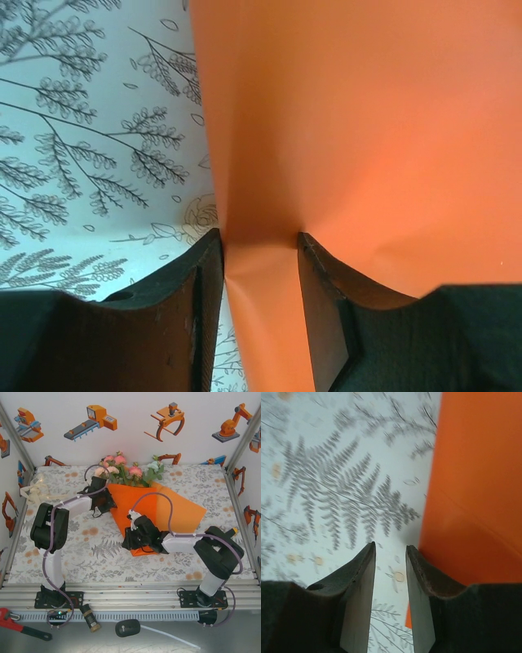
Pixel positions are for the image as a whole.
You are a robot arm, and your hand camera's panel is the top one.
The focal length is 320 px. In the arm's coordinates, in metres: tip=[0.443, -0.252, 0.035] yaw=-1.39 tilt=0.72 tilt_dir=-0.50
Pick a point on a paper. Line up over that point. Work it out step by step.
Paper: pixel (367, 122)
Where the gripper would land: (253, 230)
Offset right in the picture: about 0.058 m
Offset up in the picture: about 0.049 m
Picture right, in the arm's axes = (cos(yaw), sin(yaw)) = (cos(-1.39), sin(-1.39)) = (0.180, -0.984)
Picture up, in the arm's axes = (-sin(yaw), cos(yaw)) = (0.984, 0.180)
Move = offset right * picture right + offset up * picture up = 0.058 * (0.180, -0.984) + 0.049 * (0.984, 0.180) = (0.059, -0.048) m
Goal = tip + move = (0.443, -0.252) + (0.059, -0.048) = (0.502, -0.300) m
Length of the move = sqrt(0.059^2 + (-0.048)^2) = 0.076 m
Lined up before moving (within 0.02 m)? 0.076 >= 0.02, so no
